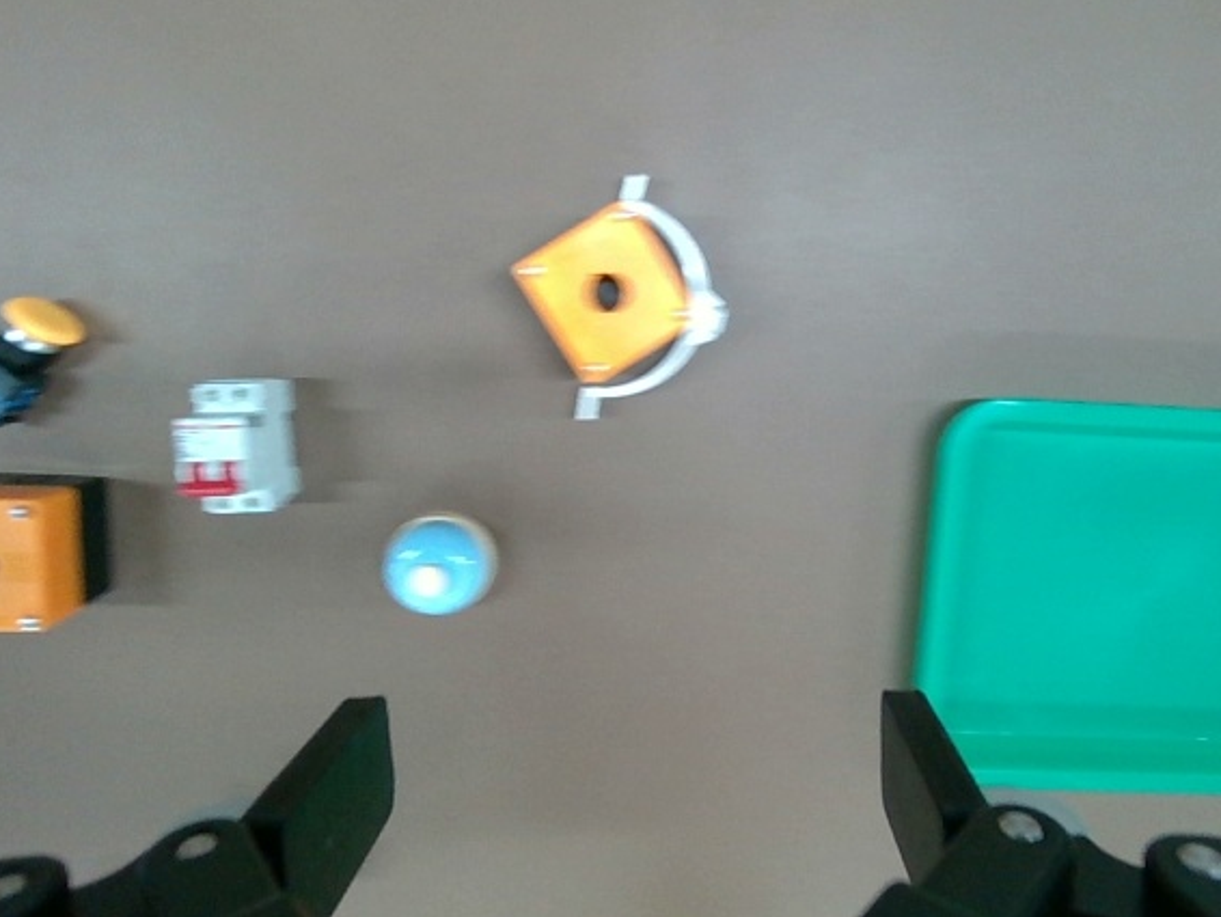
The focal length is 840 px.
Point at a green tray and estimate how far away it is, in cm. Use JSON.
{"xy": [1148, 605], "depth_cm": 57.3}
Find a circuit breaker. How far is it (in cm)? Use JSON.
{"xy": [234, 449], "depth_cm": 46.3}
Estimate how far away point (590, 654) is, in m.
0.559
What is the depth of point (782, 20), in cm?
50.6
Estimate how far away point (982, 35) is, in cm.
51.4
